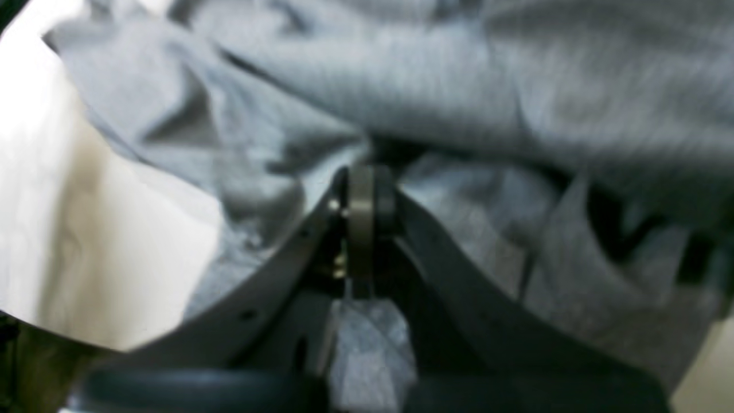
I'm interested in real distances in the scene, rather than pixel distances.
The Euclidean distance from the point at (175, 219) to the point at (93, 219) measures ninety-eight millimetres.
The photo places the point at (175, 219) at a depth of two hundred thirty-eight millimetres.
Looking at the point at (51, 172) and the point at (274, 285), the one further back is the point at (51, 172).
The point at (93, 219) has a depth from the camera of two hundred seventy-one millimetres.
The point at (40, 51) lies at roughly three hundred nine millimetres from the camera.
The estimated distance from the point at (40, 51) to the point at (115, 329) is two hundred eighty-nine millimetres.
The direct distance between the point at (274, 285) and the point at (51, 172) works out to three hundred sixty-five millimetres.
